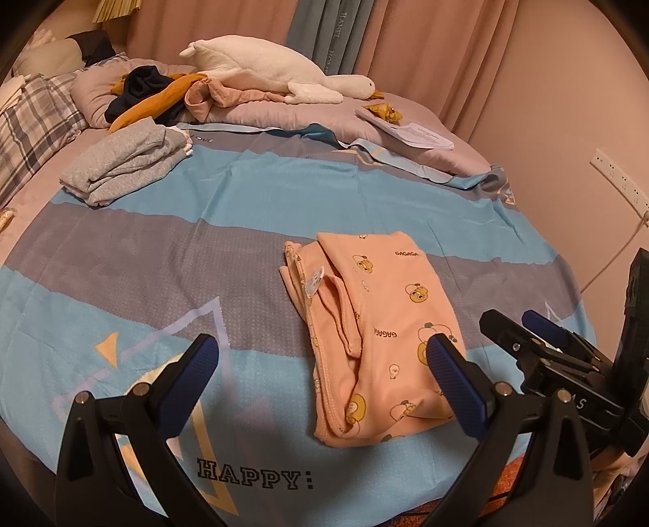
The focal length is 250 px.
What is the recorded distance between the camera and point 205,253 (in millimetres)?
271

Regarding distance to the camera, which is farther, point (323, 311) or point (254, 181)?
point (254, 181)

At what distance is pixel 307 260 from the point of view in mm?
251

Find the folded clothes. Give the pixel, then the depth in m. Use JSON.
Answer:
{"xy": [125, 161], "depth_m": 0.301}

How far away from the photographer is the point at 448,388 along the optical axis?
84 millimetres

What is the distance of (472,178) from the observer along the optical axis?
635mm

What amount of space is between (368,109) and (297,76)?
0.295 m

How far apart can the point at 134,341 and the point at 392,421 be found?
0.230 metres

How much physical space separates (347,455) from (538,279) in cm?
56.5

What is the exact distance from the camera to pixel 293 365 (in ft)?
0.681

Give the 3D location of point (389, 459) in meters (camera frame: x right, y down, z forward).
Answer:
(0.055, 0.166, 0.160)

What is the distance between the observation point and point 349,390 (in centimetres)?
16.2

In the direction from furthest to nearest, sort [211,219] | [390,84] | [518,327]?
[390,84], [211,219], [518,327]

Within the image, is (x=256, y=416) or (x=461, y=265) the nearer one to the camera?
(x=256, y=416)

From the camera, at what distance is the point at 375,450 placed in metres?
0.165

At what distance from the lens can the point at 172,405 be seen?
6.5 centimetres

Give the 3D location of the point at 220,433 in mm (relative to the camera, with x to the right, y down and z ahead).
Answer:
(-81, 130, 147)

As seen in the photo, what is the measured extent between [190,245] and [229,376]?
0.170 m
